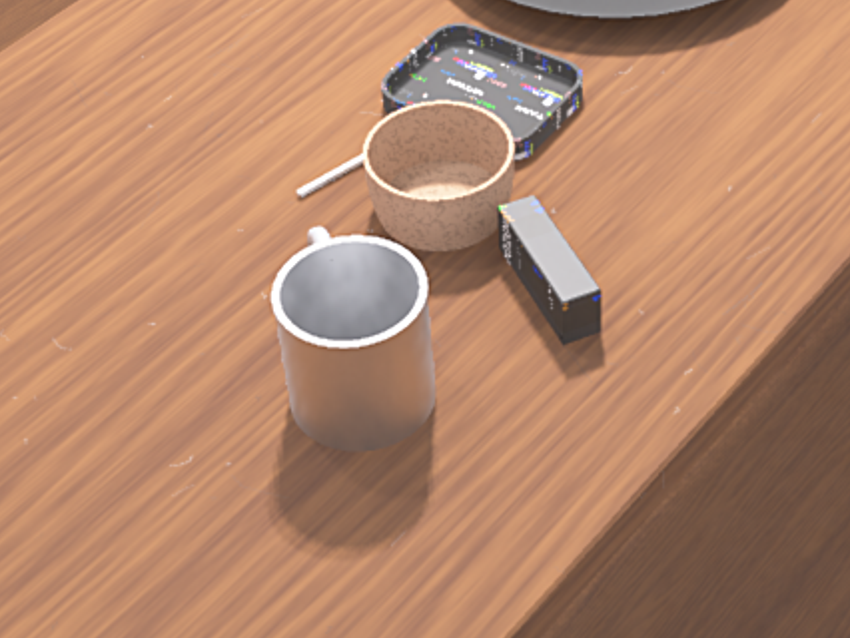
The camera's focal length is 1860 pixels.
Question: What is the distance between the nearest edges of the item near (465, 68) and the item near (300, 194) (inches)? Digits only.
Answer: 1.3

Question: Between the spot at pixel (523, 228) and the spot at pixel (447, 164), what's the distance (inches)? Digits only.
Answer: 4.1

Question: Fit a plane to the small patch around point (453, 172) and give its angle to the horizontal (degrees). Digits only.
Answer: 0

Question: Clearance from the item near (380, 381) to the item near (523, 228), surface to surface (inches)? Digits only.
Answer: 2.8

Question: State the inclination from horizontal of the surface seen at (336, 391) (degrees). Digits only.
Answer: 90

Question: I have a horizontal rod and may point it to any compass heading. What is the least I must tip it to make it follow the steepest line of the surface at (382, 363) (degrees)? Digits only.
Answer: 90

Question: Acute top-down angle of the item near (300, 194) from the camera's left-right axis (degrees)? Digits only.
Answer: 38

